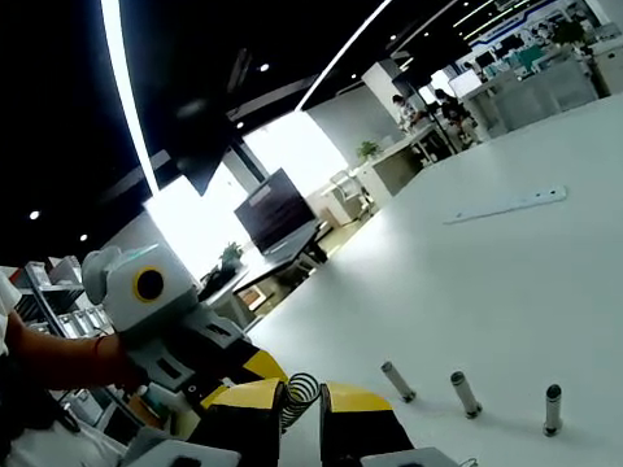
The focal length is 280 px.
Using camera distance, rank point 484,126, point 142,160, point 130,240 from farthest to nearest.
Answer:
point 130,240, point 142,160, point 484,126

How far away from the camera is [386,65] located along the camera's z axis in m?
4.847

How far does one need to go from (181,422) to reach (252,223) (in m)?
1.766

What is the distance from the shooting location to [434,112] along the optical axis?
362.1cm

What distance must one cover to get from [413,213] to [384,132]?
5483 millimetres

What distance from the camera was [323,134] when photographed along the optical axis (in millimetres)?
5192

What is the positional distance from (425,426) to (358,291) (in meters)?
0.368

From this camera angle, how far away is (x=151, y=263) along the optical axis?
6.87 inches

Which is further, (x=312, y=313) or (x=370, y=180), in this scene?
(x=370, y=180)

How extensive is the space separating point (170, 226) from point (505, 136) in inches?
168.36

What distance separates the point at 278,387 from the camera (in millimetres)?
92

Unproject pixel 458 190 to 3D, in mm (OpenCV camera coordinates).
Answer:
(404, -123, 673)

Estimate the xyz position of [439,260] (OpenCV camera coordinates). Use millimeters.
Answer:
(227, 44, 451)

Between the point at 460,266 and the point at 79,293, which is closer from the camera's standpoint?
the point at 460,266

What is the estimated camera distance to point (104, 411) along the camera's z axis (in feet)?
3.635

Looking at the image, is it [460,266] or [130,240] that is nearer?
[460,266]

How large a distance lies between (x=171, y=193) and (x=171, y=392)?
4.475 metres

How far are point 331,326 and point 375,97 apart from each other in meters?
6.431

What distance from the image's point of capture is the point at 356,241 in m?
0.889

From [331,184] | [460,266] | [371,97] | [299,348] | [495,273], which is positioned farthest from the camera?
[371,97]

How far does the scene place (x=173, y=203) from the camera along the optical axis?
13.040ft

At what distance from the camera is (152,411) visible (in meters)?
1.653

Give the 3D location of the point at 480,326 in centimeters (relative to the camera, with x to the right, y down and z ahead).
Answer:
(19.5, 10.1, 25.8)
